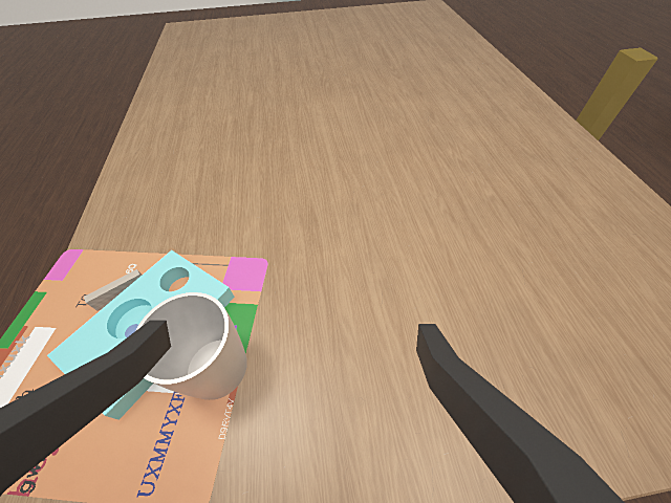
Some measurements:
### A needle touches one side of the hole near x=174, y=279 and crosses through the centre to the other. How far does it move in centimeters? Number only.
3.6

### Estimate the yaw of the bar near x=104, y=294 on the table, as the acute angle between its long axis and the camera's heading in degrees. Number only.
54

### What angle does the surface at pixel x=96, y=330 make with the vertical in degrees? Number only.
90

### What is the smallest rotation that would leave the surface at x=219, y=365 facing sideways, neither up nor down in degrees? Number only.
2

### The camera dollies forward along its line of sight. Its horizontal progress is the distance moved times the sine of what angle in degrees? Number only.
37

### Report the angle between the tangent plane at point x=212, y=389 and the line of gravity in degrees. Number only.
5

